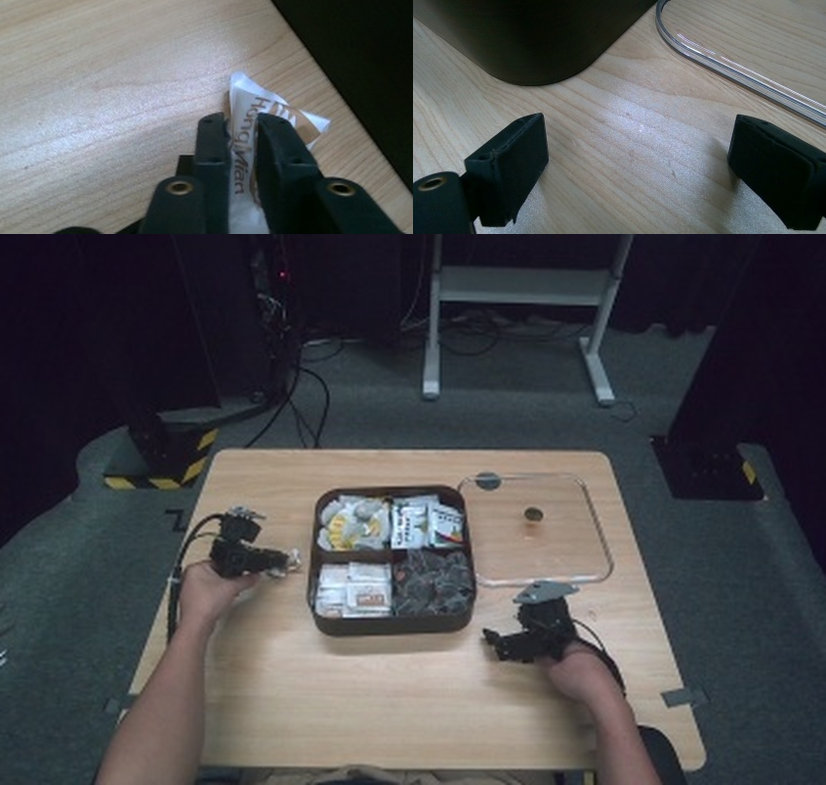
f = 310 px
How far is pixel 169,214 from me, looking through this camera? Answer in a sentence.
I'd say 6.2 centimetres.
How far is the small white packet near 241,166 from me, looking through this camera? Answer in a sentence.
I'd say 9.6 centimetres.
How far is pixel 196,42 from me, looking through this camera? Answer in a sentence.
I'd say 13.7 centimetres.
